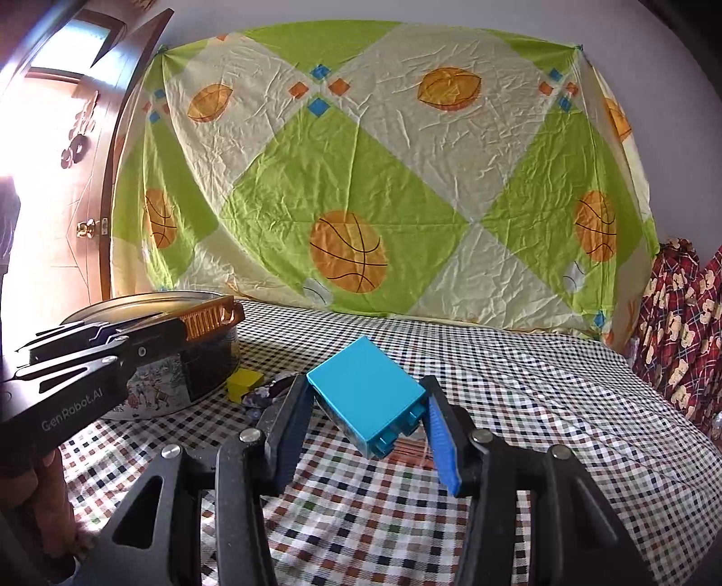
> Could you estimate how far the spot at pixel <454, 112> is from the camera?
Roughly 427 mm.
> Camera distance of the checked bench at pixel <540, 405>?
Roughly 253 mm.
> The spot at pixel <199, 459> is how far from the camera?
Roughly 63 mm.
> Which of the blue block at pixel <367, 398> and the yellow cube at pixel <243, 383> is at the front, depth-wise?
The blue block.
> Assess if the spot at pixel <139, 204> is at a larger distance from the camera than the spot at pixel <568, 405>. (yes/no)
Yes.
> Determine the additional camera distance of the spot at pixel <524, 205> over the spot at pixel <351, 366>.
Roughly 345 mm.
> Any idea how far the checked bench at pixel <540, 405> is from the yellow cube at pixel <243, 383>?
Roughly 314 mm.
